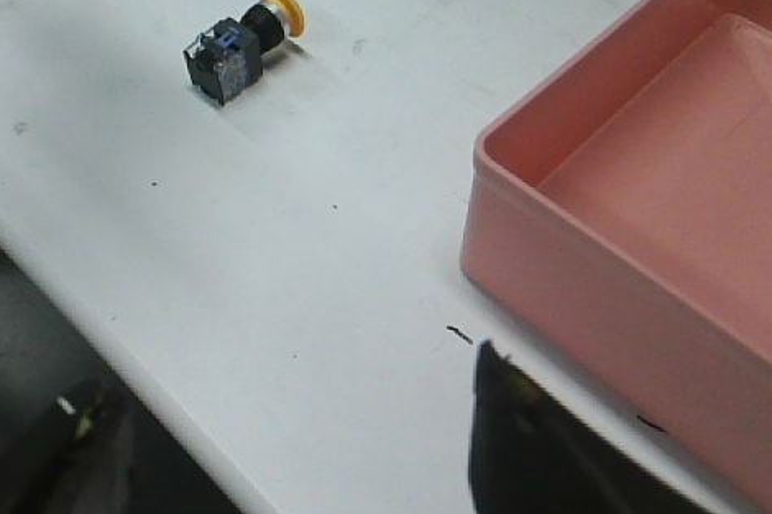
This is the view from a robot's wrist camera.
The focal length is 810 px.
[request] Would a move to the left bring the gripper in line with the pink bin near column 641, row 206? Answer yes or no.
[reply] no
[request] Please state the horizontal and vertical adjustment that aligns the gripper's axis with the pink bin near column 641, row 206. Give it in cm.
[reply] 19.8 cm right, 8.8 cm down
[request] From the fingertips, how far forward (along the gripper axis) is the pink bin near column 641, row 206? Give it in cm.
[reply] roughly 33.5 cm
